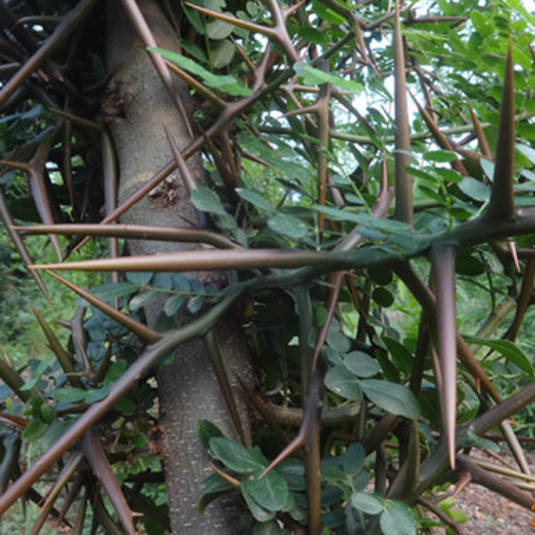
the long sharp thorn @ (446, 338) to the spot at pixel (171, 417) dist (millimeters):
376
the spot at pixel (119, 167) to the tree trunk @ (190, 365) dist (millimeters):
275
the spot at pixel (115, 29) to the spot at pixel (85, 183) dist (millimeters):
217
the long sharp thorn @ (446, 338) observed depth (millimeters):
526
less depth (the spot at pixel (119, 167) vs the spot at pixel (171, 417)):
spot at pixel (171, 417)
